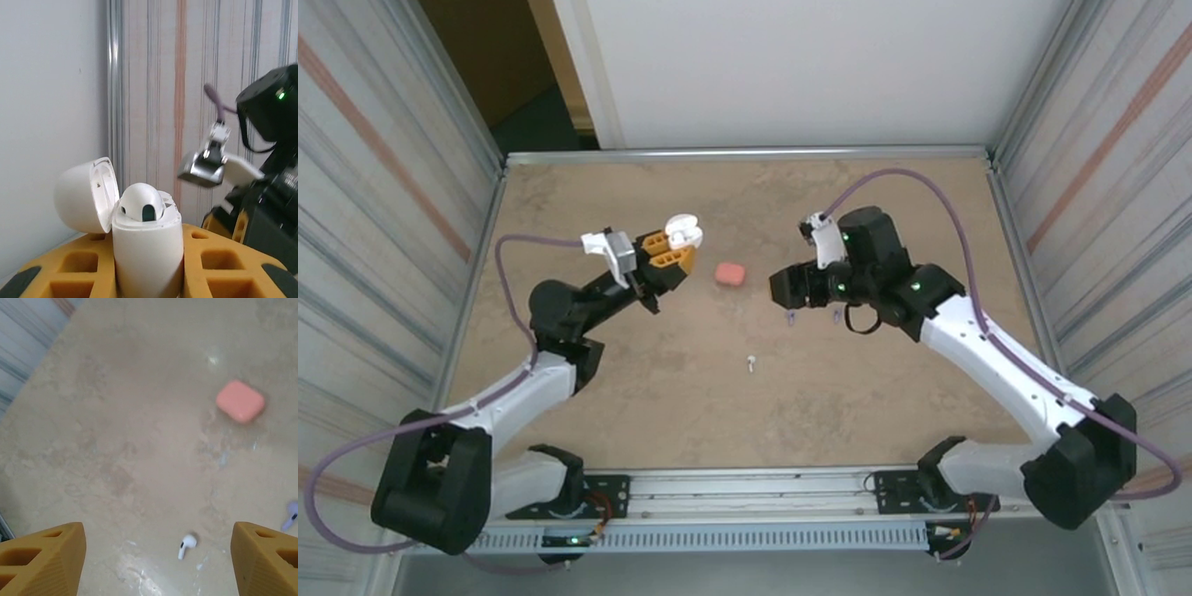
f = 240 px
The pink case located at (240,401) sits thirty-one centimetres from the camera.
In camera coordinates, the purple earbud located at (294,514) has a depth of twenty-five centimetres.
From the look of it, the spot at pixel (19,358) is sixty-five centimetres from the camera.
In this image, the depth of the spot at pixel (142,345) is roughly forty-six centimetres.
Measured from the camera, the spot at pixel (291,373) is thirty-one centimetres away.
From the spot at pixel (144,535) to the spot at pixel (19,358) it is fifty-eight centimetres.
